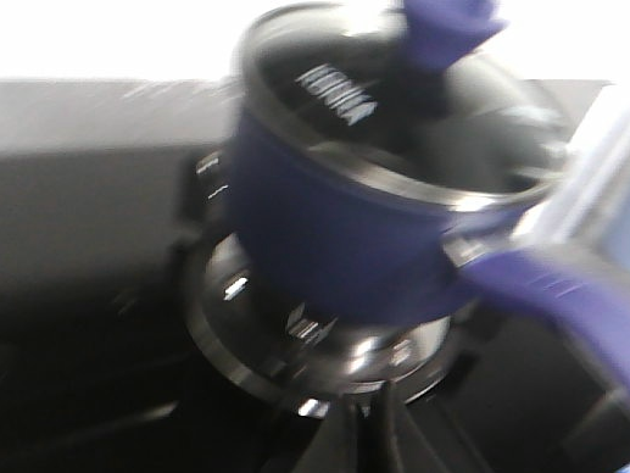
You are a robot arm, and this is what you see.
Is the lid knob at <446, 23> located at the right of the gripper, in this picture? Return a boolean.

true

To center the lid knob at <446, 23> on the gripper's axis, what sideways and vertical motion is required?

right: 1.3 in; up: 3.1 in

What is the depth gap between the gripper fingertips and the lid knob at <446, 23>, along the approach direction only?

6.6 in

